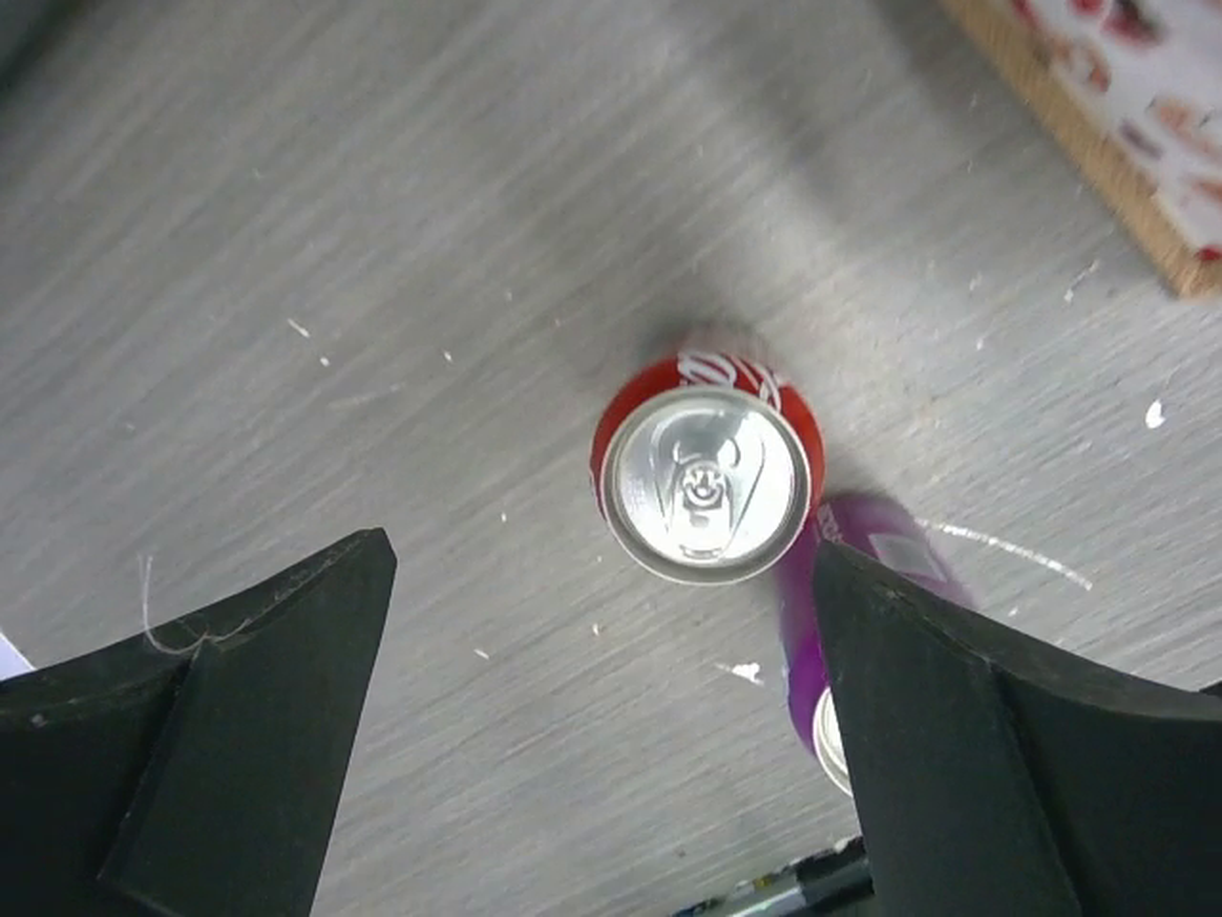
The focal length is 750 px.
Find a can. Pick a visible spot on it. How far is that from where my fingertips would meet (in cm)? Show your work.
Where the fingertips would meet: at (599, 547), depth ≈ 14.9 cm
Can: at (707, 453), depth ≈ 18.8 cm
Forward = object depth - fingertip depth = 18.8 - 14.9 = 3.9 cm
Right of the fingertips ≈ 2.6 cm
Down from the fingertips ≈ -1.9 cm
Distance = sqrt(forward^2 + right^2 + down^2) = sqrt(3.9^2 + 2.6^2 + (-1.9)^2) = 5.1 cm
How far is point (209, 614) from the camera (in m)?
0.097
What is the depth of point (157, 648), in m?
0.085
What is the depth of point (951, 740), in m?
0.089
